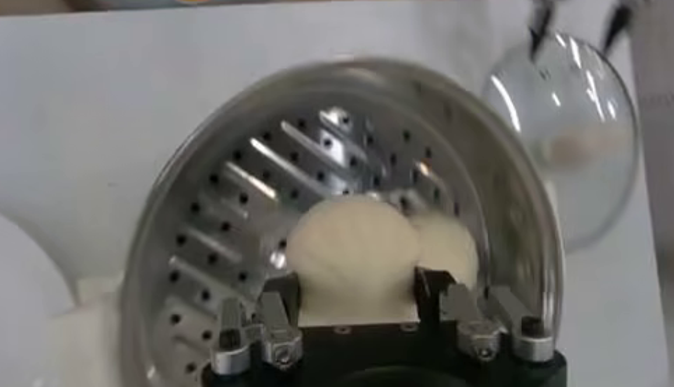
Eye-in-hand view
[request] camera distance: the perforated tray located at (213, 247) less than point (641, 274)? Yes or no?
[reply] Yes.
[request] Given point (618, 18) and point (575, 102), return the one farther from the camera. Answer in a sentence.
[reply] Point (575, 102) is further.
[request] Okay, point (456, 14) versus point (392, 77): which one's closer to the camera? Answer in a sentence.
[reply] I'd say point (392, 77).
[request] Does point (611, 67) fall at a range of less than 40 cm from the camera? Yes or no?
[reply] No.
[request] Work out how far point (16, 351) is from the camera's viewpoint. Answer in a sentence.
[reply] The depth is 39.7 cm.
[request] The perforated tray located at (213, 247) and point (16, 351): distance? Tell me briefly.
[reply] Roughly 23.0 cm.
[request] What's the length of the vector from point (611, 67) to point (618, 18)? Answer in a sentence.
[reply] I'd say 15.4 cm.
